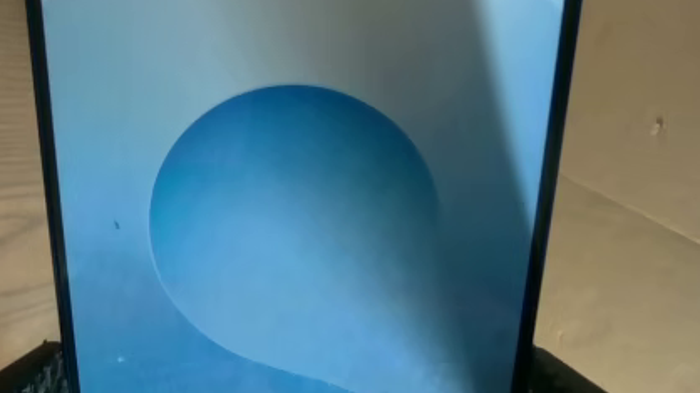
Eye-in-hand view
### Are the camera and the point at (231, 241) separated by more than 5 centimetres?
Yep.

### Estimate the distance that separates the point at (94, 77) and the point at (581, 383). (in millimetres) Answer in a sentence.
The point at (94, 77) and the point at (581, 383) are 81 millimetres apart.

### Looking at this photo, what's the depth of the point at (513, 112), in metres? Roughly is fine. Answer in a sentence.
In camera coordinates, the point at (513, 112) has a depth of 0.08 metres.

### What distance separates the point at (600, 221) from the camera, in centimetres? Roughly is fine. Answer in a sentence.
From where the picture was taken, the point at (600, 221) is about 79 centimetres away.

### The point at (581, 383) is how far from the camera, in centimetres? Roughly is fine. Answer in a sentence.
From the lens, the point at (581, 383) is about 8 centimetres away.

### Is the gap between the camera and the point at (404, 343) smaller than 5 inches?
Yep.

